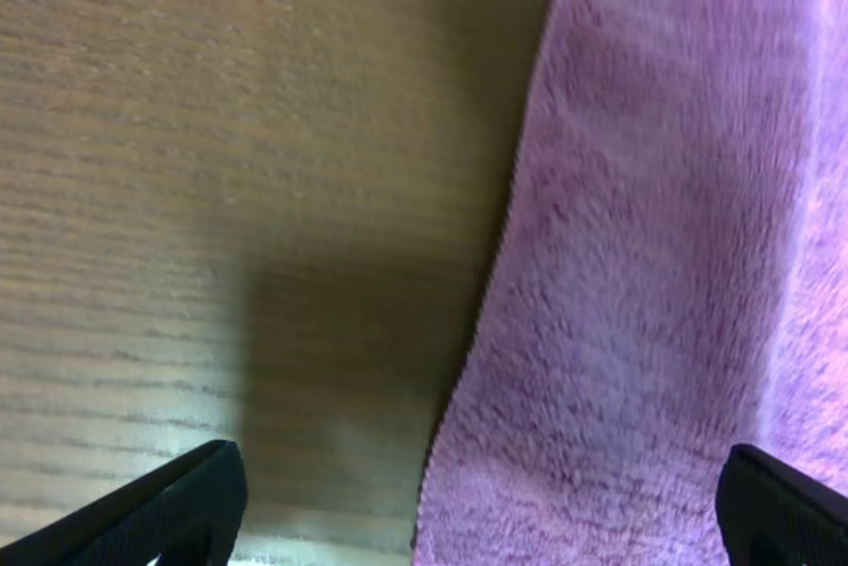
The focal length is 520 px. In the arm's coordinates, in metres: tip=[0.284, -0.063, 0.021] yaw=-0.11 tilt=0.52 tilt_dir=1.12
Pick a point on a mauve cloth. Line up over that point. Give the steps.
Mauve cloth: pixel (734, 302)
Going straight down, the gripper lands at: (448, 427)
Offset right in the picture ≈ 0.079 m
Offset up in the picture ≈ 0.032 m
Picture right, in the arm's axes = (cos(yaw), sin(yaw)) = (cos(-0.11), sin(-0.11)) = (0.994, -0.110)
Picture up, in the arm's axes = (-sin(yaw), cos(yaw)) = (0.110, 0.994)
Move = offset right × picture right + offset up × picture up = 0.079 × (0.994, -0.110) + 0.032 × (0.110, 0.994) = (0.082, 0.023) m
Goal = tip + move = (0.284, -0.063) + (0.082, 0.023) = (0.366, -0.040) m
Distance to move = √(0.082² + 0.023²) = 0.085 m
Already lined up (within 0.02 m)? 0.085 ≥ 0.02, so no
